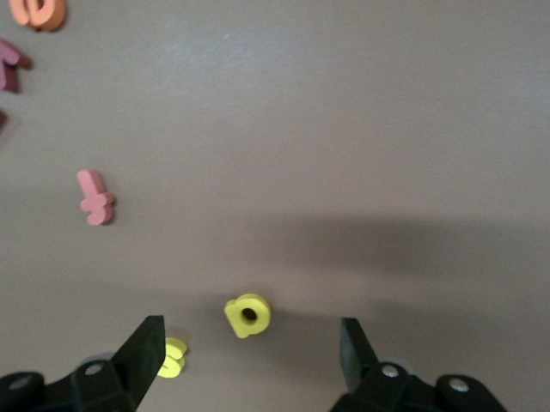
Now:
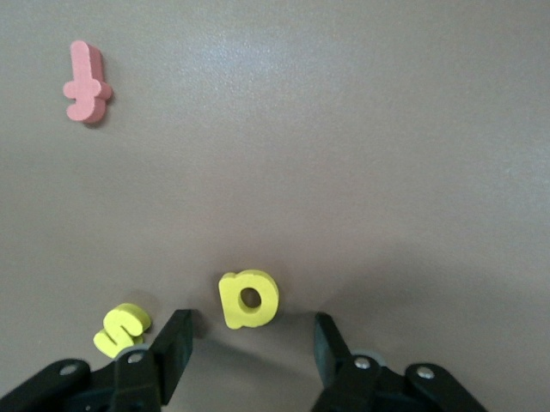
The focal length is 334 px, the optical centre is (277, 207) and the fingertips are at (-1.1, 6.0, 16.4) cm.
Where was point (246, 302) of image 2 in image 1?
[248, 317]
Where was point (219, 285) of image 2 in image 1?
[225, 310]
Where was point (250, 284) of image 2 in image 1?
[247, 306]
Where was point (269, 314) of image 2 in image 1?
[265, 322]
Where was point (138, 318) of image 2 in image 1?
[176, 346]
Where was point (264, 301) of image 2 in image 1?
[259, 315]
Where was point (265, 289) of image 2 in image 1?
[258, 307]
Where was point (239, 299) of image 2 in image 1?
[242, 317]
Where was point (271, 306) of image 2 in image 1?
[266, 317]
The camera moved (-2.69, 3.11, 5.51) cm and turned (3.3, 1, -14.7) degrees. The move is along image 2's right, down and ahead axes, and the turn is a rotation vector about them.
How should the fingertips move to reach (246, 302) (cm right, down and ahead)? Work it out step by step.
Match in image 1: (248, 317)
Lens distortion: small
Without the rotation = (248, 317) rotated by (-3.3, -1, 14.7) degrees = (211, 327)
Parallax in x = 211 - 246 = -35 px
Pixels from centre = 211 - 277 = -66 px
Depth = (focal length * move right - pixels from centre * move ahead) / parallax = (334 * (-2.69) - (-66) * 5.51) / (-35) = (-898.46 - (-363.66)) / (-35) = -534.8 / (-35) = 15.3 cm
Right of the camera = (x - centre x) * depth / focal length = (246 - 277) * 15.3 / 334 = -1.4 cm
Down from the camera = (y - centre y) * depth / focal length = (302 - 207) * 15.3 / 334 = 4.4 cm
Offset = (right, down, depth) - fingertips = (-1.4, 4.4, 15.3) - (-1.1, 6.0, 16.4) = (-0.3, -1.6, -1.1) cm
Between the fingers? maybe
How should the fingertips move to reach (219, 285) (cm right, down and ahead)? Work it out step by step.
Match in image 1: (225, 310)
Lens distortion: small
Without the rotation = (225, 310) rotated by (-3.3, -1, 14.7) degrees = (191, 314)
Parallax in y = 314 - 285 = 29 px
Pixels from centre = 314 - 207 = 107 px
Depth = (focal length * move down - pixels from centre * move ahead) / parallax = (334 * 3.11 - 107 * 5.51) / 29 = (1038.74 - 589.57) / 29 = 449.17 / 29 = 15.5 cm
Right of the camera = (x - centre x) * depth / focal length = (219 - 277) * 15.5 / 334 = -2.7 cm
Down from the camera = (y - centre y) * depth / focal length = (285 - 207) * 15.5 / 334 = 3.6 cm
Offset = (right, down, depth) - fingertips = (-2.7, 3.6, 15.5) - (-1.1, 6.0, 16.4) = (-1.6, -2.4, -0.9) cm
Between the fingers? no
